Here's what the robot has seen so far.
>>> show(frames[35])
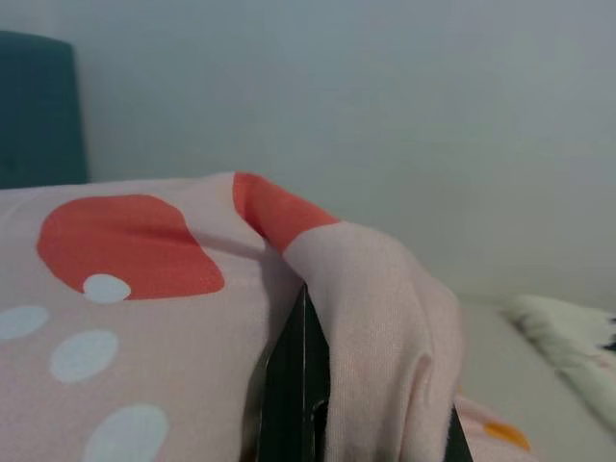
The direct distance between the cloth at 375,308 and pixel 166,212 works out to 7.4 cm.
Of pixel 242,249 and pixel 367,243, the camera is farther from pixel 242,249.
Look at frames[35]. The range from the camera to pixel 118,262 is 9.7 cm.
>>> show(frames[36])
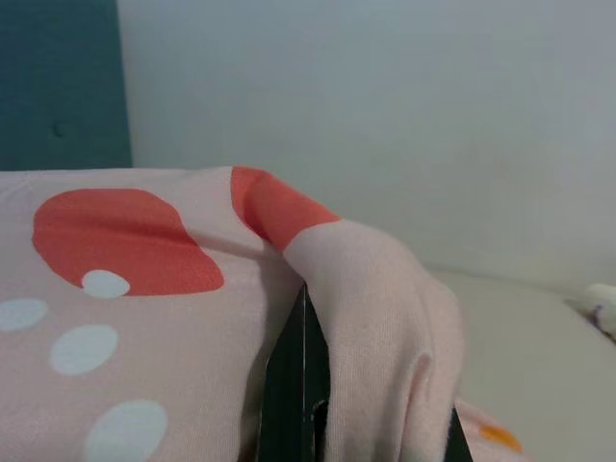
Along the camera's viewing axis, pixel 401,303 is 7.6 cm out.
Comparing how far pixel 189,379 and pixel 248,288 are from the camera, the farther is pixel 248,288.
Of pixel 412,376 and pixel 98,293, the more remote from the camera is pixel 98,293.
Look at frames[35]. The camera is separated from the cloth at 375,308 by 7.3 cm.
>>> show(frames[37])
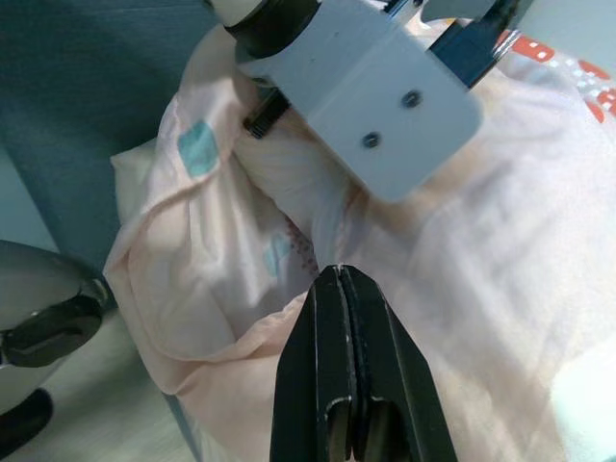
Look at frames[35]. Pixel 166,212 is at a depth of 11.8 cm.
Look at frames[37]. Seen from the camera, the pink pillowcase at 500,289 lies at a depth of 13.0 cm.
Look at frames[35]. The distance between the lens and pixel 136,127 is 84.0 cm.
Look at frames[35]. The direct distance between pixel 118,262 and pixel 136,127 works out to 84.0 cm.
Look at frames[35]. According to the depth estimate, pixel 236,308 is 9.6 cm from the camera.
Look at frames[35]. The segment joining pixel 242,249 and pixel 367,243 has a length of 4.0 cm.
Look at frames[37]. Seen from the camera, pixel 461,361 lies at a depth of 12.2 cm.
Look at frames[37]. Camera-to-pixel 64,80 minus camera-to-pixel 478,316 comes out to 18.4 cm.
